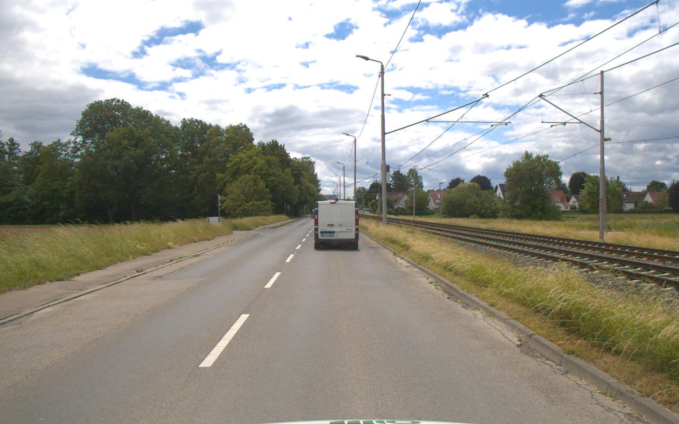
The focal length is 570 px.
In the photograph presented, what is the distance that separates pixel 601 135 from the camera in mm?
29858

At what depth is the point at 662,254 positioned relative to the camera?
20.5m

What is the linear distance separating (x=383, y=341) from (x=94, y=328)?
424cm

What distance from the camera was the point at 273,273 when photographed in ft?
48.0

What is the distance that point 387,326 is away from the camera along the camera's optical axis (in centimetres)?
786

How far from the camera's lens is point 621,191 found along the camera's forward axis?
51.0m

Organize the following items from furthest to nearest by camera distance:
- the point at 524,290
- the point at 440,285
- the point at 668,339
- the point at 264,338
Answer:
the point at 440,285, the point at 524,290, the point at 264,338, the point at 668,339

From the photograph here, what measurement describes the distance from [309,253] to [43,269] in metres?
9.62

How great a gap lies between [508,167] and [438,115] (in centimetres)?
4676

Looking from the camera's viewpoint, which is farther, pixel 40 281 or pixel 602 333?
pixel 40 281

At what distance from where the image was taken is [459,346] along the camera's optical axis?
21.9 feet

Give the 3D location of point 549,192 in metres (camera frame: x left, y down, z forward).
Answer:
(-27.70, -2.43, 74.99)

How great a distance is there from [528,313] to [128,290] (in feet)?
27.2

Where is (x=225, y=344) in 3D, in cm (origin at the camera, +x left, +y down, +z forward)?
(133, 147, 666)

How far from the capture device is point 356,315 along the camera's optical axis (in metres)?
8.62

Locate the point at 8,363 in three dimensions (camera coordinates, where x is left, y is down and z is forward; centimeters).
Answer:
(362, 158, 631)

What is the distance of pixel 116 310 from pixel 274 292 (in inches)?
112

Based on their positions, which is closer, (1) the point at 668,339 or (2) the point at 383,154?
(1) the point at 668,339

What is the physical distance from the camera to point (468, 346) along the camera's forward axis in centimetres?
666

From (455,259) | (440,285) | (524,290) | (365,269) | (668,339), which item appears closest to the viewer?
(668,339)

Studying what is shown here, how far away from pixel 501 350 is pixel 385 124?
23736mm

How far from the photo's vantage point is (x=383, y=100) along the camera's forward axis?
2948 centimetres
